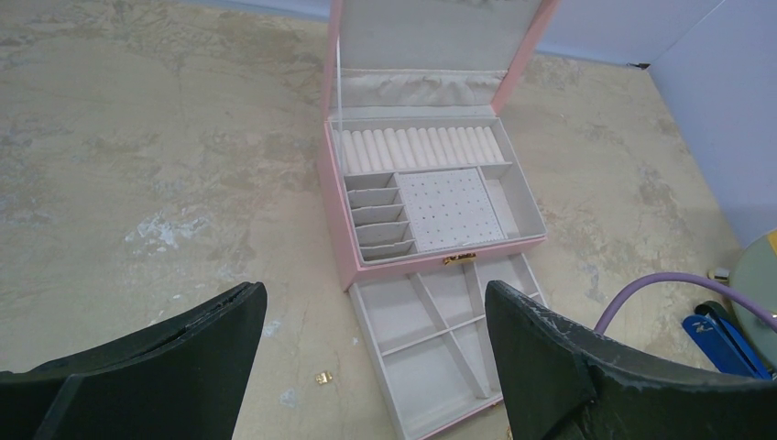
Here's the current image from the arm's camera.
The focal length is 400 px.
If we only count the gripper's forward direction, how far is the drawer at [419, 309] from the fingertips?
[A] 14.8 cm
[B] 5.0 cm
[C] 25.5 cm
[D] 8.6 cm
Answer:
[A] 14.8 cm
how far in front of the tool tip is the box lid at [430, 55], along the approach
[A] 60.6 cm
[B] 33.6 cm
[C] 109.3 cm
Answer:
[B] 33.6 cm
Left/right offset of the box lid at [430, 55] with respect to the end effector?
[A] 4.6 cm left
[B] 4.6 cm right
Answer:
[B] 4.6 cm right
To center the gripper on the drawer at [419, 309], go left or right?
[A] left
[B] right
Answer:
[B] right
